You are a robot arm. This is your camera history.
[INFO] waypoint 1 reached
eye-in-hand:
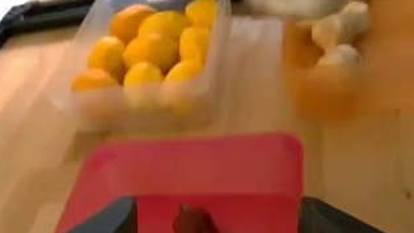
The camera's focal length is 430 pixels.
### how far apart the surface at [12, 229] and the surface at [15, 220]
1.1 centimetres

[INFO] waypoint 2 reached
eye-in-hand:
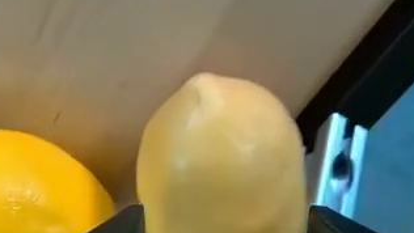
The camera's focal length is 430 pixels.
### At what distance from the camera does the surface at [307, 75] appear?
16.2 centimetres

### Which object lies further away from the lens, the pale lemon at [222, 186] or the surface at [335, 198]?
The surface at [335, 198]

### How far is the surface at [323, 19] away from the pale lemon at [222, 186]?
7.7 centimetres

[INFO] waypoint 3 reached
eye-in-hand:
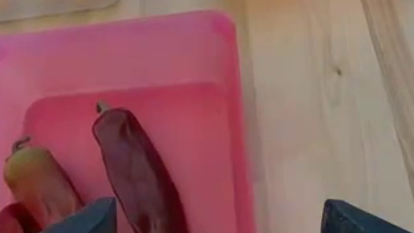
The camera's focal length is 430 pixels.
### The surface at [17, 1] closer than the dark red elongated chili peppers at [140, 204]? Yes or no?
No

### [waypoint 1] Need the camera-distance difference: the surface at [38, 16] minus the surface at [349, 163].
35.6 centimetres

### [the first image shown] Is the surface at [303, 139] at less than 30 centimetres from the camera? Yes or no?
No

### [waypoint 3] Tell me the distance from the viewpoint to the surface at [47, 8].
38.8 centimetres

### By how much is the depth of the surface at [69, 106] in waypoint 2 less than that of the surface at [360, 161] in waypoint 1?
23.1 centimetres

